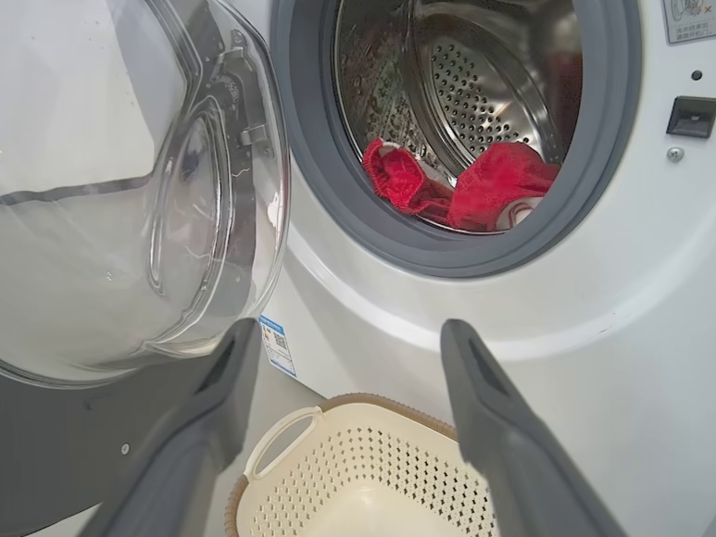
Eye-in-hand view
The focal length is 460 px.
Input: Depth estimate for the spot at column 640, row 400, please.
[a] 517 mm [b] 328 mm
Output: [b]
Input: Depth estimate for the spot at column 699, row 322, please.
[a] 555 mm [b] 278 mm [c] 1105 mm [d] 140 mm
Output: [b]
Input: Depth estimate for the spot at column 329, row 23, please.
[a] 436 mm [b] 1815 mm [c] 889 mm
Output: [a]
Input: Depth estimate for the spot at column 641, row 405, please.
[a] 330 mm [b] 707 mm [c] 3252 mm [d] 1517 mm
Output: [a]
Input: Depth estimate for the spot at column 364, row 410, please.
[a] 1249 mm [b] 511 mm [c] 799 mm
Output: [b]
